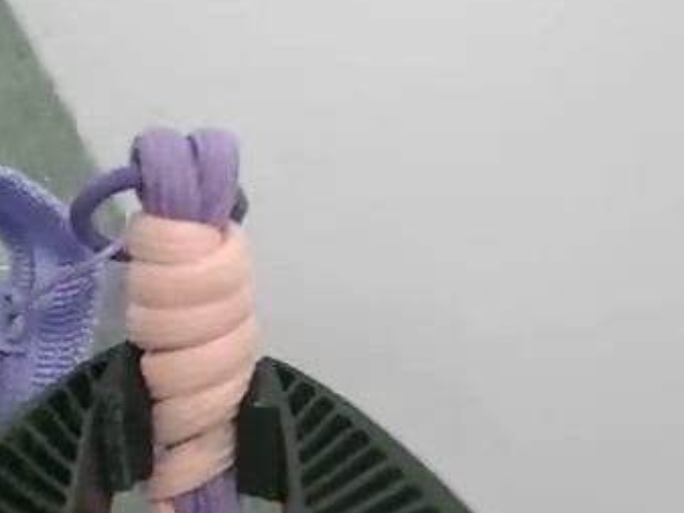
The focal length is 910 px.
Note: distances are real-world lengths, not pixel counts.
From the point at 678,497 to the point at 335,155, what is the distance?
0.217m

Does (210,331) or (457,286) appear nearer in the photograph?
(210,331)

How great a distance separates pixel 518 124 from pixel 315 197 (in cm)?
10.9

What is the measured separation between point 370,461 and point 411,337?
358mm

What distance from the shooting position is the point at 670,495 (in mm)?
433

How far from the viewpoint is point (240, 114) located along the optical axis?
1.487 feet

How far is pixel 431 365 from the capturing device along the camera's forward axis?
462mm

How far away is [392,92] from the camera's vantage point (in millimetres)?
414

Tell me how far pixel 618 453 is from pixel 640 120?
15.6cm

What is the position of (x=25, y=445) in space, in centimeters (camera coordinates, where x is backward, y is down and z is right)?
(-10.4, 2.2, -3.6)

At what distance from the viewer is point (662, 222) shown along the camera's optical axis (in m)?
0.387

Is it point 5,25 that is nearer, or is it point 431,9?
point 431,9

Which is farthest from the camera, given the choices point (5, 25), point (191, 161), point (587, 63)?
point (5, 25)

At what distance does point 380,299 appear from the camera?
0.460 m

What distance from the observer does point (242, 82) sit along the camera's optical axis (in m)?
0.446

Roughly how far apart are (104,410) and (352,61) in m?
0.324

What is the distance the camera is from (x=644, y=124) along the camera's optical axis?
374 mm

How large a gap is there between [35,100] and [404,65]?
0.678 ft

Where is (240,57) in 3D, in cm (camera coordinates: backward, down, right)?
(-44.1, -9.8, -4.9)

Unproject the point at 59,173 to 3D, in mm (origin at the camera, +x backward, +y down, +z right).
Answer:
(-477, -44, -151)

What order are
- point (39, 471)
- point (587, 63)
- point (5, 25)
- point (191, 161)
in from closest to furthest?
point (39, 471), point (191, 161), point (587, 63), point (5, 25)

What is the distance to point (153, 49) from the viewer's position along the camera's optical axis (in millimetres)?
461

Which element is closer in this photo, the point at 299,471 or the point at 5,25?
the point at 299,471
